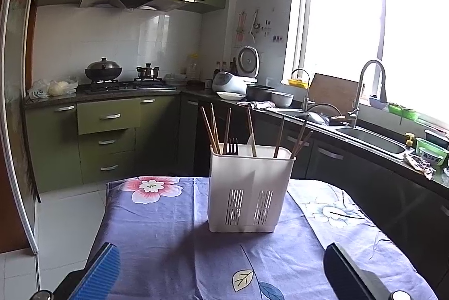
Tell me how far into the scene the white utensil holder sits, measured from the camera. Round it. 17 in
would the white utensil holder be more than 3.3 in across Yes
